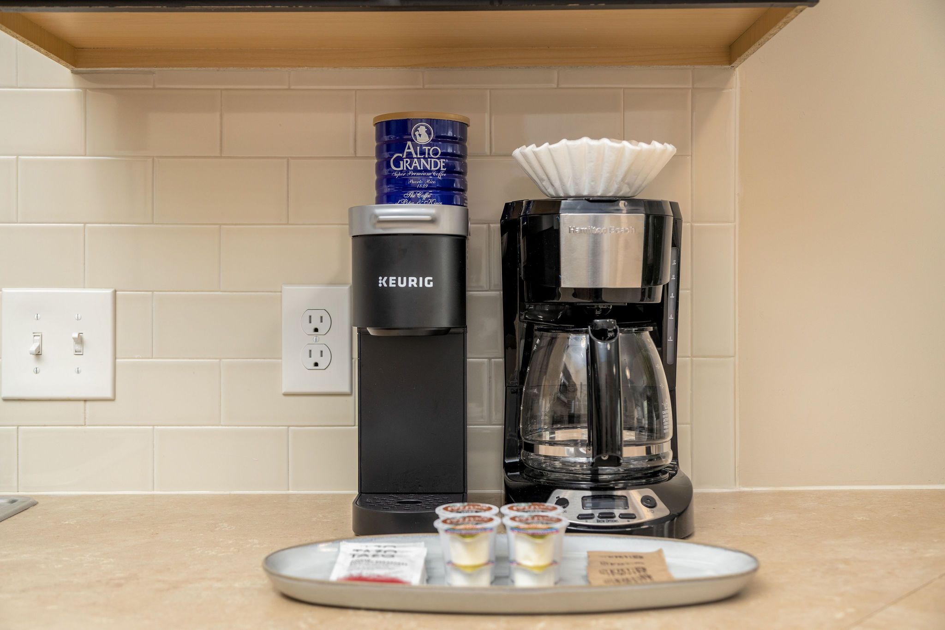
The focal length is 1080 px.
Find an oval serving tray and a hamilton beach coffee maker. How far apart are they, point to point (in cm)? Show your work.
Oval serving tray: at (508, 598), depth ≈ 83.2 cm
Hamilton beach coffee maker: at (595, 363), depth ≈ 95.8 cm
Offset across the image ≈ 19.4 cm
Depth offset = 95.8 − 83.2 = 12.6 cm
Straight-line distance = √(offset across the image² + depth offset²) = √(19.4² + 12.6²) = 23.1 cm
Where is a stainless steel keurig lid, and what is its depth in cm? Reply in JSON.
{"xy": [408, 219], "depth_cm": 97.8}
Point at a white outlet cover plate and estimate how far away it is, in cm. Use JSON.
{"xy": [330, 338], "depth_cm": 119.1}
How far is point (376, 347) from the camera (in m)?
1.050
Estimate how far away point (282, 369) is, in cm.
119.8
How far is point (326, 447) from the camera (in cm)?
120.3
